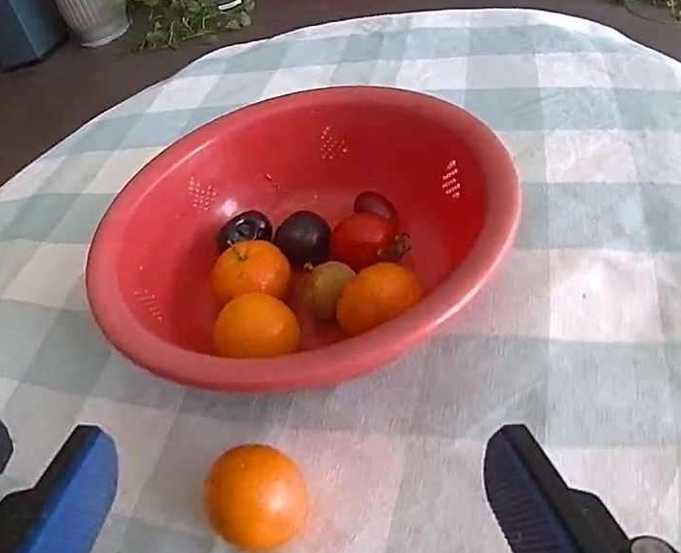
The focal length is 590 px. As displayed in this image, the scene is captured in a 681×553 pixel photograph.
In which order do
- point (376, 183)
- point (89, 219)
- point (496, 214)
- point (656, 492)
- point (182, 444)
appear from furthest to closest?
point (89, 219) > point (376, 183) > point (182, 444) > point (496, 214) > point (656, 492)

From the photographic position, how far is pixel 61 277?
13.50 inches

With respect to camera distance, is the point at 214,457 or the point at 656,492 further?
the point at 214,457

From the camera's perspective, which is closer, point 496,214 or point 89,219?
point 496,214

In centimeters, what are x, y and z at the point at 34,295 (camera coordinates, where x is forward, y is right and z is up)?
(33.5, -19.2, -1.2)

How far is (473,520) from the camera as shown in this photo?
0.198 m

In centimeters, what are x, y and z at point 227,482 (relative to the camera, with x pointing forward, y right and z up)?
(19.4, -3.9, -7.2)

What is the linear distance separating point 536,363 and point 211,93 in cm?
35.8

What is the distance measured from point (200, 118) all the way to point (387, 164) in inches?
7.90

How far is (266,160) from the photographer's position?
1.087 feet

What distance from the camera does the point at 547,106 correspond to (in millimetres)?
366

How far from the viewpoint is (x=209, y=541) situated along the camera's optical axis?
0.695ft

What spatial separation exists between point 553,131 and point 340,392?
0.218 metres

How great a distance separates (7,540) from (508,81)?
40.9 cm

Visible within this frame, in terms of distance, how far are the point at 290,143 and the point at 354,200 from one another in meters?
0.049

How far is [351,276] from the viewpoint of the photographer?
26.3cm

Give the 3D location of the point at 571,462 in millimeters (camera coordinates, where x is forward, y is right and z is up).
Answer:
(204, 89, -70)

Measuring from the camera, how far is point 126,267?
262 mm

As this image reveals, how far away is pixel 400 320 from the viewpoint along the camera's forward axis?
0.197 metres

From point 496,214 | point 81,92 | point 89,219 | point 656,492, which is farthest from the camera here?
point 81,92

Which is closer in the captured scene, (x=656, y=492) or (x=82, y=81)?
(x=656, y=492)

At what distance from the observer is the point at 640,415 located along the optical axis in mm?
209

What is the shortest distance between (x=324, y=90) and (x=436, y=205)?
3.66 inches
